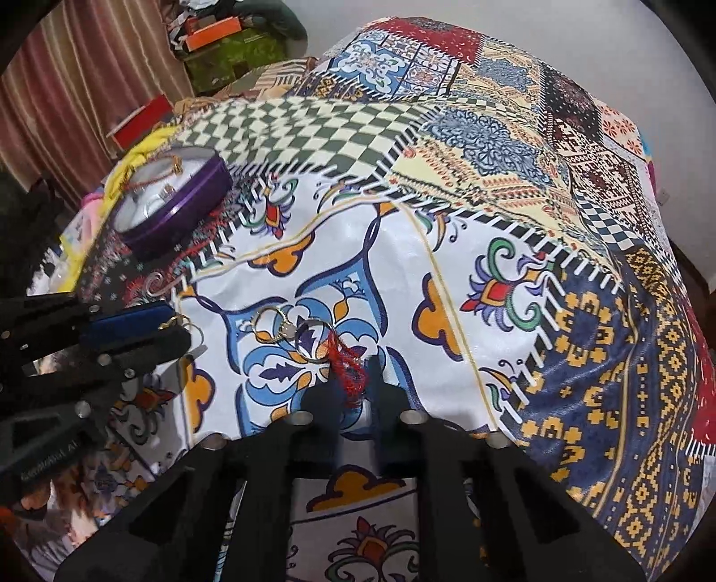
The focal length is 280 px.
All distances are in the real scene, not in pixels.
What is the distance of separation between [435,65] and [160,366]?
592 millimetres

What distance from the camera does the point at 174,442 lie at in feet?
0.349

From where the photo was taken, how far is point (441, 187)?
149 millimetres

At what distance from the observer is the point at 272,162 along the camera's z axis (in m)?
0.177

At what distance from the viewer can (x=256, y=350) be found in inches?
5.16

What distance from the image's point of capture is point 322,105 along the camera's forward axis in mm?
210

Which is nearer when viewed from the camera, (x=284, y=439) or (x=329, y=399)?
(x=284, y=439)

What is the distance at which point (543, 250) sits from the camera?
0.388ft

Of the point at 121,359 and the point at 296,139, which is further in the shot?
the point at 296,139

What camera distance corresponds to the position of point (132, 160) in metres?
0.314

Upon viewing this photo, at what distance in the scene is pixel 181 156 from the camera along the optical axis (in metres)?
0.184

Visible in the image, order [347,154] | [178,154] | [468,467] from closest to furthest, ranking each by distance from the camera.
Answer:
[468,467], [347,154], [178,154]

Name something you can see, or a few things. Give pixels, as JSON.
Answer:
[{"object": "red thread bracelet", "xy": [349, 370]}, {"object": "striped curtain", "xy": [76, 94]}]

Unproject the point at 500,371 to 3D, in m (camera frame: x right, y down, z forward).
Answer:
(0.072, 0.036, 0.115)

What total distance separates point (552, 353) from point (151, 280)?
247 mm

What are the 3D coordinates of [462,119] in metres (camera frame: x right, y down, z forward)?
(0.106, -0.166, 0.204)

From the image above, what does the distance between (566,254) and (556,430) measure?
9.3cm

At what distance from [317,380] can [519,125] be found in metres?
0.334
